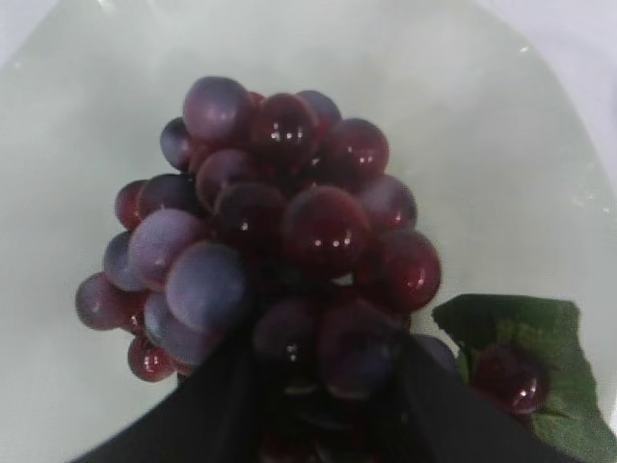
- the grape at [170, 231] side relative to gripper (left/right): Left
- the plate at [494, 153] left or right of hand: Right
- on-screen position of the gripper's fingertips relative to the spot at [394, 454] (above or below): Above
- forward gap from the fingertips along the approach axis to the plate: 8.3 centimeters
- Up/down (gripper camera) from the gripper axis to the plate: Up
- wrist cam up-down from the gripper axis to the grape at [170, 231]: Up 3.1 centimeters
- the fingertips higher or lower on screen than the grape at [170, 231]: Lower
